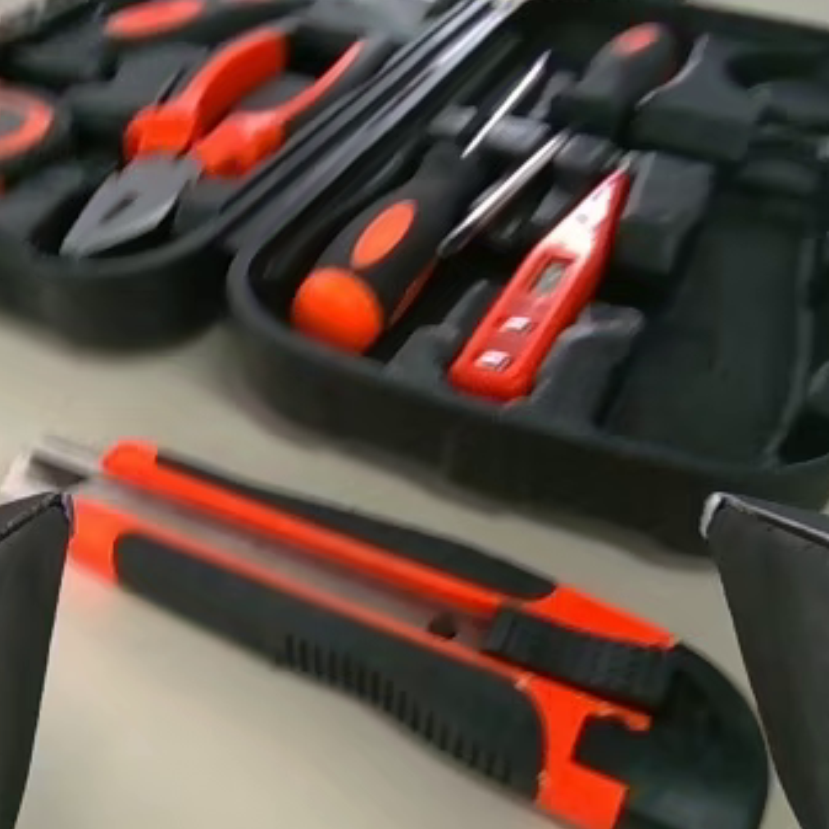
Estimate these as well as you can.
How much does the orange-black utility knife @ (547, 690) measure along its longest side, in m?
0.136 metres end to end.
Compute the norm of the vector from the orange-black utility knife @ (547, 690) to the screwdriver @ (377, 264). [m]
Around 0.111 metres.
